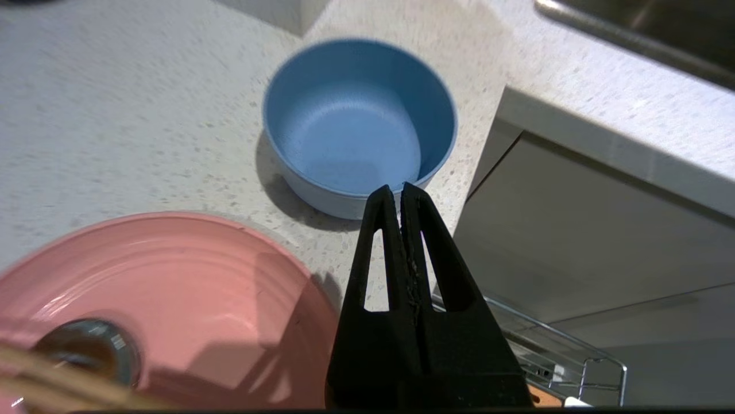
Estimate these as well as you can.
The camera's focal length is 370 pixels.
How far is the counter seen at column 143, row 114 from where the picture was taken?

approximately 28.0cm

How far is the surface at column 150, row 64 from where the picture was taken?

approximately 30.1cm

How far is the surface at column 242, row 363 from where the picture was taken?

approximately 20.7cm

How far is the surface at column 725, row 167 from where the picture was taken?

approximately 32.0cm

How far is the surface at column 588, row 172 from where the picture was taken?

approximately 39.2cm

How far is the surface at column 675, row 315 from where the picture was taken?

approximately 58.4cm

